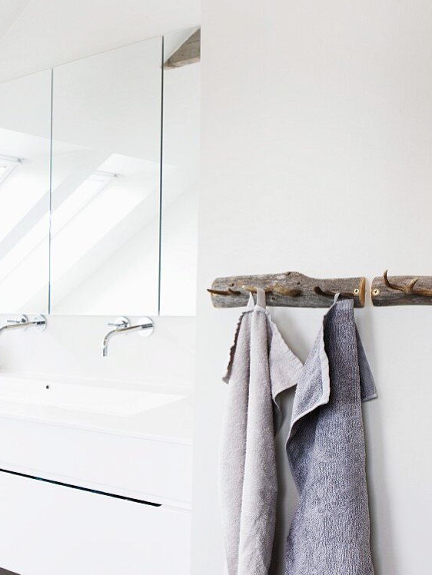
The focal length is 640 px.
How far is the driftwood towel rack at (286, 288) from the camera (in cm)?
123.8
